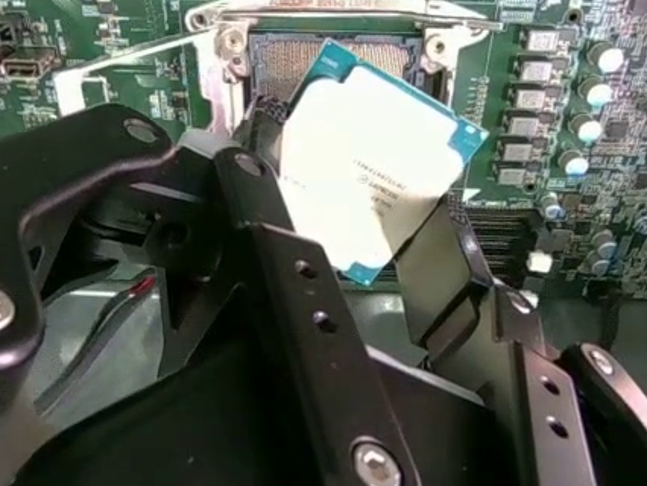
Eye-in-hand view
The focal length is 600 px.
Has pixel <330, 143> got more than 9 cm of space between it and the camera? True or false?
True.
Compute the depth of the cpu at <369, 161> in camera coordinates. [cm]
15
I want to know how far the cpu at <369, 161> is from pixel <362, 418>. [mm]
88
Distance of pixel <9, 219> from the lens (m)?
0.07
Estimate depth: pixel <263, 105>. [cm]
15
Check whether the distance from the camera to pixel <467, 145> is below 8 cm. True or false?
False.
